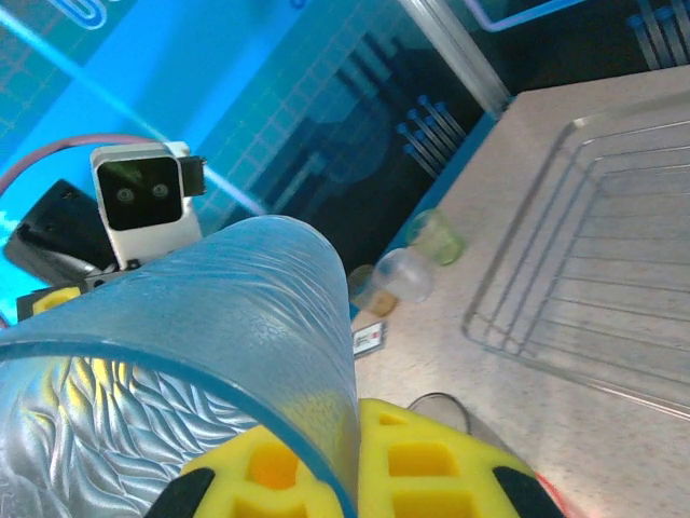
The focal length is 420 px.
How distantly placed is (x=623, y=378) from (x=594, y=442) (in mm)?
71

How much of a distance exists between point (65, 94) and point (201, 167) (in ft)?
1.753

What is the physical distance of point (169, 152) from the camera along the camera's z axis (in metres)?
0.231

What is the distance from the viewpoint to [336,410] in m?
0.076

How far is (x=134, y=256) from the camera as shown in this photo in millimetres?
247

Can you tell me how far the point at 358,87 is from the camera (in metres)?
0.795

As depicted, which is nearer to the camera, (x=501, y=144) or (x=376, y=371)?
(x=376, y=371)

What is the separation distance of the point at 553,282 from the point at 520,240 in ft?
0.339

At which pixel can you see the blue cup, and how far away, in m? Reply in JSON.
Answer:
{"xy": [216, 314], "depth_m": 0.078}

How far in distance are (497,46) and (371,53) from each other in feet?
0.790

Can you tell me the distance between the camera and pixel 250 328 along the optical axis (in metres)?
0.078

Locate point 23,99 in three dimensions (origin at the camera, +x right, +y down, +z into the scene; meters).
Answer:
(-0.464, -0.235, 0.599)

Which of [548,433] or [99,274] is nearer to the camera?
[99,274]

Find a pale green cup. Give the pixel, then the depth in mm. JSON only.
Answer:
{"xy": [437, 234], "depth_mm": 682}

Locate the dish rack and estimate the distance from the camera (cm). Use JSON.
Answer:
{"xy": [603, 281], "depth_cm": 48.9}

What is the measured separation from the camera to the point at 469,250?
0.691 m

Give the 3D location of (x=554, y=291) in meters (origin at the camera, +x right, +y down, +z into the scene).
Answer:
(0.263, 0.036, 0.531)

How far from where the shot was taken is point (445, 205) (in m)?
0.814

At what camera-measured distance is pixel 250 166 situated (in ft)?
2.460
